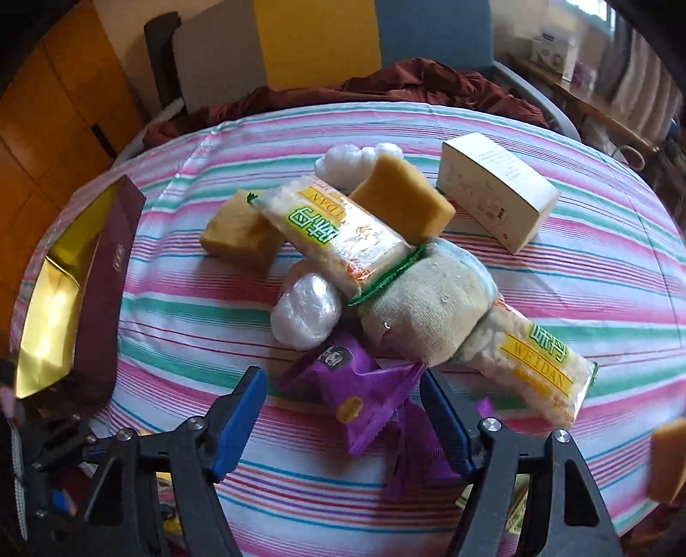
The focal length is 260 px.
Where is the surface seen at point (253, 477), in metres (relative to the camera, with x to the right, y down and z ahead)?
(-0.054, 0.109, 0.128)

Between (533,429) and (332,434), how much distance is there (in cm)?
12.8

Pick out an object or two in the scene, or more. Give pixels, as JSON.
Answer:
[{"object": "clear snack packet", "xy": [530, 364]}]

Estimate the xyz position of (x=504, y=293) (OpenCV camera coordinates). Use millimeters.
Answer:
(118, -5, 165)

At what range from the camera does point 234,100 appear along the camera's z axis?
694mm

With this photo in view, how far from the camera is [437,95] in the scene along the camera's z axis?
1.253 ft

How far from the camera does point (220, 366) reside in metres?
0.163

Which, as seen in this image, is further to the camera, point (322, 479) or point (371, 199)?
point (371, 199)

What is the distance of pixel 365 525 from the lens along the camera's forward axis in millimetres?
109

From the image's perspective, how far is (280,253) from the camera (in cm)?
20.0

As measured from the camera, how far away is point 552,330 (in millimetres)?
146

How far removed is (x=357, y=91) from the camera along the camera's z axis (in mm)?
380

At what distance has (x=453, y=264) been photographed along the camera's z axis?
13.4cm

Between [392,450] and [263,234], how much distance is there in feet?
0.518

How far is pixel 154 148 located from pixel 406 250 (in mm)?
574

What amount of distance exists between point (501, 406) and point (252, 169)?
316 millimetres

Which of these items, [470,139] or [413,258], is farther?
[470,139]

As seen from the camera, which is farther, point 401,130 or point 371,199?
point 401,130
